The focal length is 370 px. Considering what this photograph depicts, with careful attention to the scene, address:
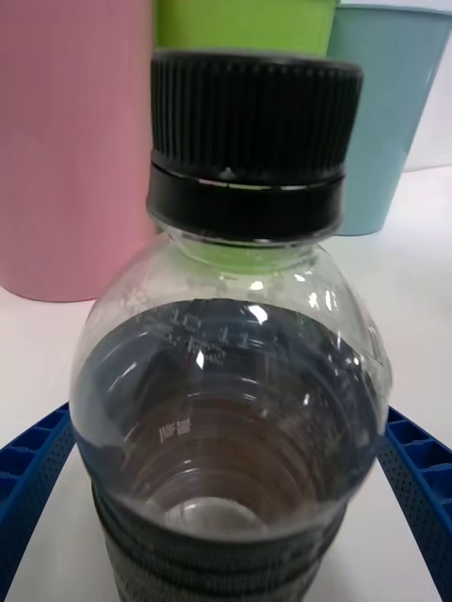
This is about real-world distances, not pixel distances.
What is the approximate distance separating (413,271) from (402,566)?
11.84 inches

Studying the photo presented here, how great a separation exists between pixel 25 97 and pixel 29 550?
0.24 metres

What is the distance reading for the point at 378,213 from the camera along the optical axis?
448 mm

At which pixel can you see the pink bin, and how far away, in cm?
(71, 141), 24.4 cm

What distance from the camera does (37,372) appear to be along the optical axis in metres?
0.24

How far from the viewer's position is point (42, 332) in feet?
0.91

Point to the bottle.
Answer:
(235, 395)

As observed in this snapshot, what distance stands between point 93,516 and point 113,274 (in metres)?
0.19

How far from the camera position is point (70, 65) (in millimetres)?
220

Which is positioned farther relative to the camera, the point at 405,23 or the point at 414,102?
the point at 414,102

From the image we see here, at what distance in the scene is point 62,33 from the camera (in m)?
0.21

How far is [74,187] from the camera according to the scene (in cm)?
26.1

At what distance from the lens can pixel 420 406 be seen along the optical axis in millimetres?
233

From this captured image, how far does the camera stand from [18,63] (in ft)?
0.69

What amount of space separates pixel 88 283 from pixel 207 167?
0.25 metres

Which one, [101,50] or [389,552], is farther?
[101,50]

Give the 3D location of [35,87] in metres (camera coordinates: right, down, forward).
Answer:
(-0.114, -0.130, 0.220)

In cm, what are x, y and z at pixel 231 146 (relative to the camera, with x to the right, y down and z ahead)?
(0.1, -3.1, 7.3)

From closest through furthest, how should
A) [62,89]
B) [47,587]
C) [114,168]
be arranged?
[47,587]
[62,89]
[114,168]
